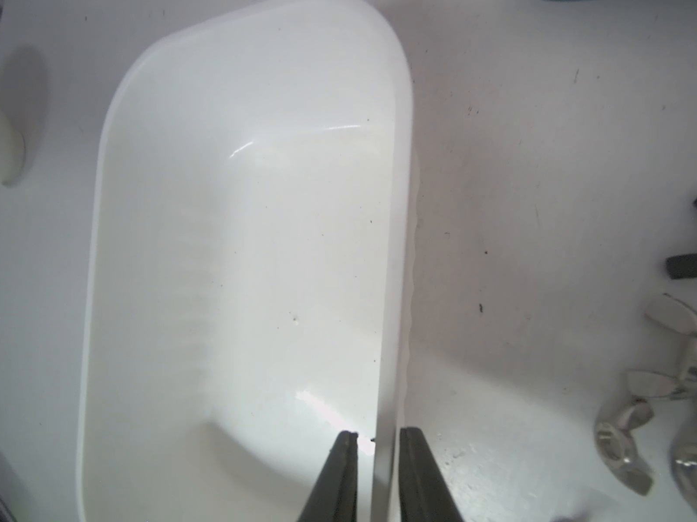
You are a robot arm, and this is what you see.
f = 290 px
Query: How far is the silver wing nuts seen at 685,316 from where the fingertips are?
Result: Distance is 12.8cm.
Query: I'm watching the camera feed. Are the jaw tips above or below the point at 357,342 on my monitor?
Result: The jaw tips appear below the point at 357,342 in the photo.
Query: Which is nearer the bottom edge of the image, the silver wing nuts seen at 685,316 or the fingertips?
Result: The fingertips are nearer the bottom of the image than the silver wing nuts seen at 685,316.
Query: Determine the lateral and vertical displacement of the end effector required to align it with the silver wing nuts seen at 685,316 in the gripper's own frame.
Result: It's 12.2cm right and 2.4cm up in the gripper's frame.
